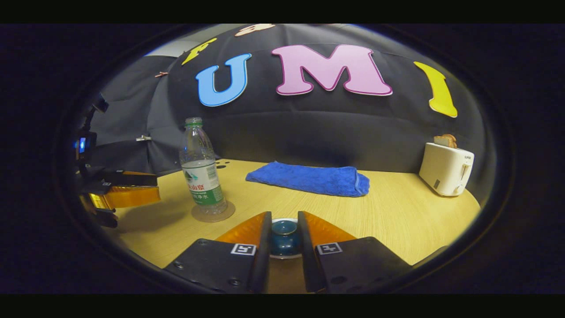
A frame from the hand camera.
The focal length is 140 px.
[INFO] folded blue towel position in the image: (309, 179)
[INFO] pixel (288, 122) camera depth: 42.8 cm
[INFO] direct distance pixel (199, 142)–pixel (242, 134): 37.9 cm
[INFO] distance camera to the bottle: 17.6 cm
